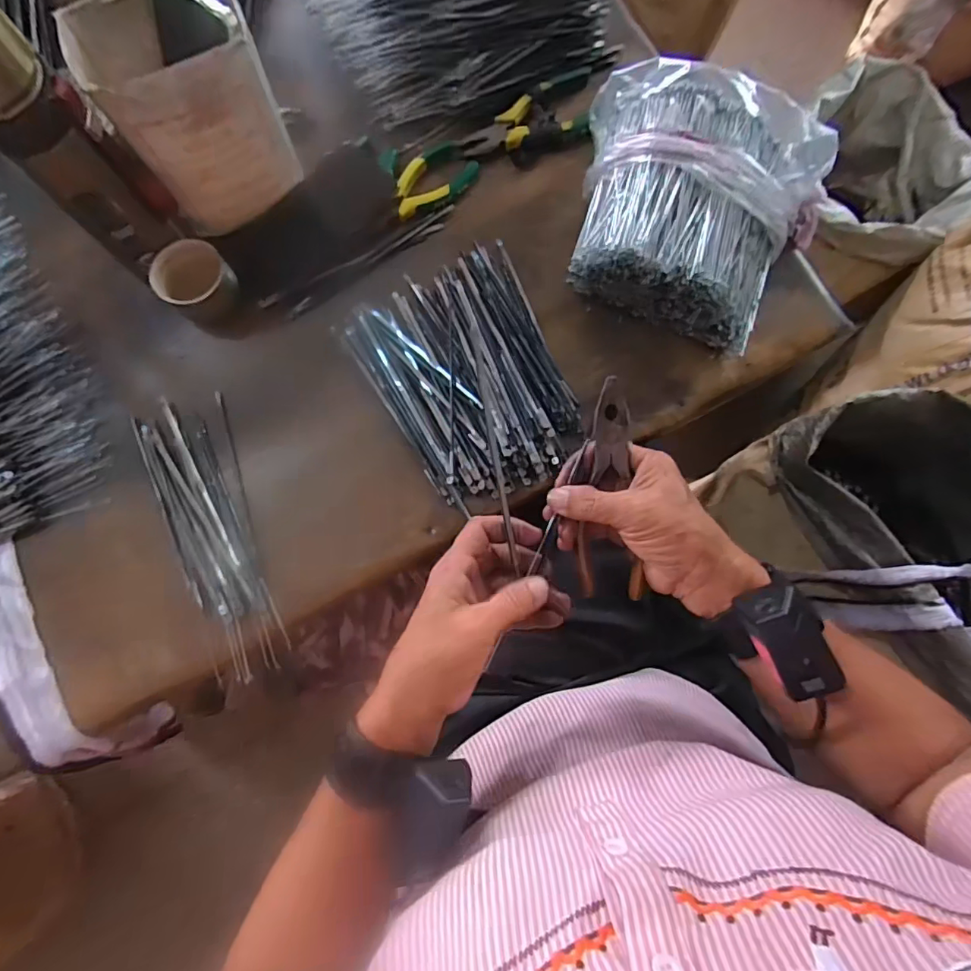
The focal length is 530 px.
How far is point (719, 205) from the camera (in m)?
0.431
